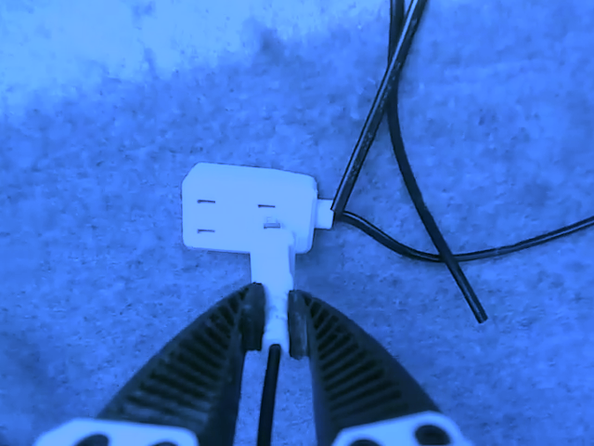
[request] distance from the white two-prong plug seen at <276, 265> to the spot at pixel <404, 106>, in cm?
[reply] I get 7.5 centimeters.
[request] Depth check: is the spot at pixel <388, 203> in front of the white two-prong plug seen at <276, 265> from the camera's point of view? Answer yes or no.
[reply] No.
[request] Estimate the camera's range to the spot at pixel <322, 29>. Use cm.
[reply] The depth is 14.6 centimeters.
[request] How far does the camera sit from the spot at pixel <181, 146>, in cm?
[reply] The camera is 16.3 centimeters from the spot at pixel <181, 146>.
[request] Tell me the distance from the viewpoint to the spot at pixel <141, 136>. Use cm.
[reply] Estimated at 16.2 centimeters.
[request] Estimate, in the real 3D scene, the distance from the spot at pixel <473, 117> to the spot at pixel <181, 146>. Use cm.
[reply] I get 11.1 centimeters.
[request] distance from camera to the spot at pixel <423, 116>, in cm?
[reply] That's 15.5 centimeters.
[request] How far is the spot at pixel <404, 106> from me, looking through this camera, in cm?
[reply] It's about 15.4 centimeters away.
